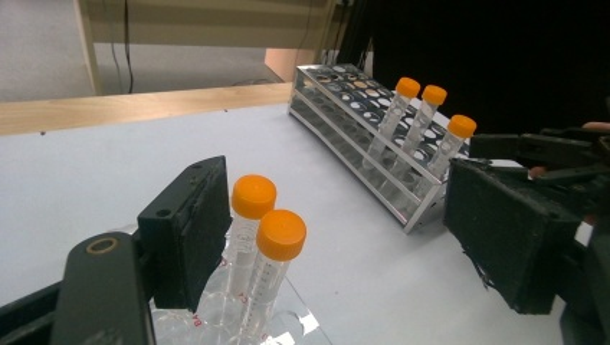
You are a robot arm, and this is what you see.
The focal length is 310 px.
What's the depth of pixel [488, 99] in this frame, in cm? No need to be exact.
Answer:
111cm.
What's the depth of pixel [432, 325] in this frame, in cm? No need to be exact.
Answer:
25cm.
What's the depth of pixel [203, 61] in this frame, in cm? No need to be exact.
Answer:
223cm.
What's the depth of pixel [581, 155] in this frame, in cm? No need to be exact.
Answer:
25cm.
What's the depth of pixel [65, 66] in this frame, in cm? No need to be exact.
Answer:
176cm.
